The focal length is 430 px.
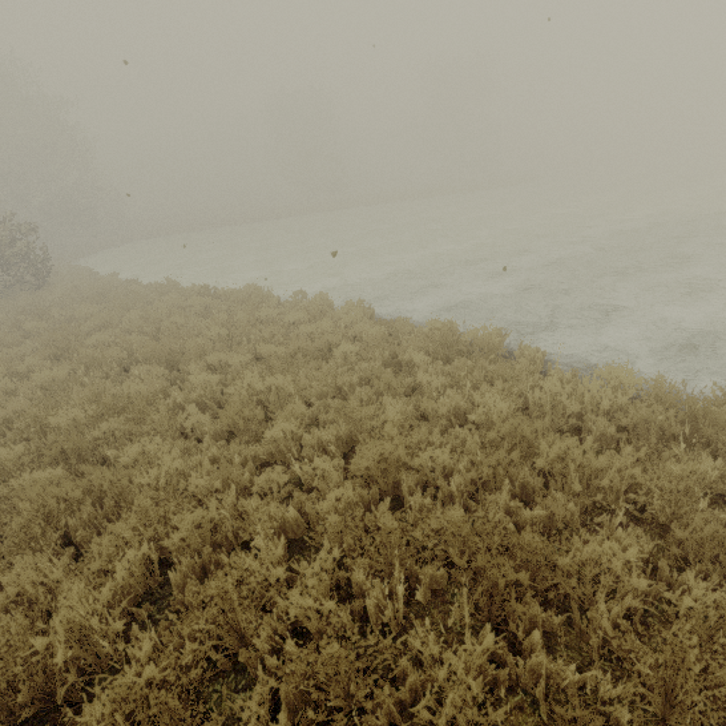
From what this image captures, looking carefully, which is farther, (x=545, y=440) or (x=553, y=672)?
(x=545, y=440)

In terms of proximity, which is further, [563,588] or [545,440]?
[545,440]

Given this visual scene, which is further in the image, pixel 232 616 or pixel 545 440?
pixel 545 440

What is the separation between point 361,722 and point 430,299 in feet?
33.1

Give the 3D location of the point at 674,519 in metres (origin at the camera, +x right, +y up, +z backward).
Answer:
(2.83, -1.41, -3.71)

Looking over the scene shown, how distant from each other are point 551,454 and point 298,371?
492cm

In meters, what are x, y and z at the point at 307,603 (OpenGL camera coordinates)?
(-0.40, -1.78, -3.17)

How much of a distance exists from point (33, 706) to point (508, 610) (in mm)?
3436

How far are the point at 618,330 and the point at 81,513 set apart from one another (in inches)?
357

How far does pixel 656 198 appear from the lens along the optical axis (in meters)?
25.5

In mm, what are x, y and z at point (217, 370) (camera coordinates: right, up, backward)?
(-2906, -145, -8696)

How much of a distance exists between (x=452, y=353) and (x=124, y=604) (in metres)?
5.66

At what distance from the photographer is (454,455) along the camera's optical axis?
487 cm

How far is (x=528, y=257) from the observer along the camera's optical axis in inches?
590

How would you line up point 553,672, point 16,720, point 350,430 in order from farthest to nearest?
1. point 350,430
2. point 16,720
3. point 553,672

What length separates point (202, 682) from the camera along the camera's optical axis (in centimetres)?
322

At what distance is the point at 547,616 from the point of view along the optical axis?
3042mm

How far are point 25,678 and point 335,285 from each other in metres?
13.4

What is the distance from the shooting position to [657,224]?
1717 cm

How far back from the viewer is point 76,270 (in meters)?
23.8

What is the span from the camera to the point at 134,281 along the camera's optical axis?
59.9ft

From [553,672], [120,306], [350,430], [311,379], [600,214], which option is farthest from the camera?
[600,214]
